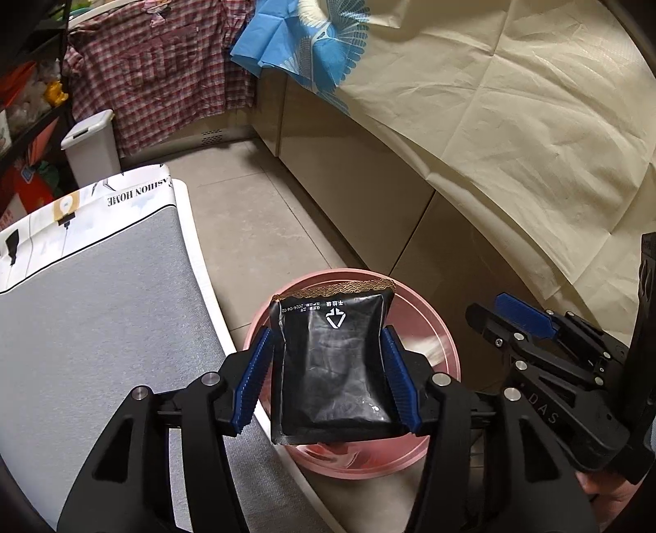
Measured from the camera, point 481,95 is 186 mm away.
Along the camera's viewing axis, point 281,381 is 107 mm out.
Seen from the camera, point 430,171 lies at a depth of 275 mm.
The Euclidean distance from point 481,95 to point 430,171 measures 118 mm.
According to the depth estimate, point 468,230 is 312 mm from the camera.
